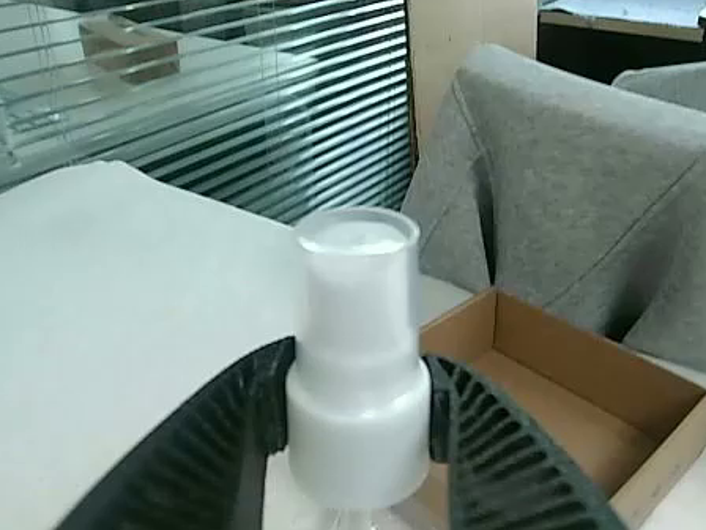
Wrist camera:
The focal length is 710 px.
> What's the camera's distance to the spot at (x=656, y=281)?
48.0 centimeters or so.
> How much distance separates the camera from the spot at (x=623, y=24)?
Estimated at 158.7 centimeters.
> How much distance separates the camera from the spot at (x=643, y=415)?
Roughly 43.3 centimeters from the viewpoint.
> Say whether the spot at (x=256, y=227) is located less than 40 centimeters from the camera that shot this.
No
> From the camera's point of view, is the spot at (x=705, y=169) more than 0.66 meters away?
No
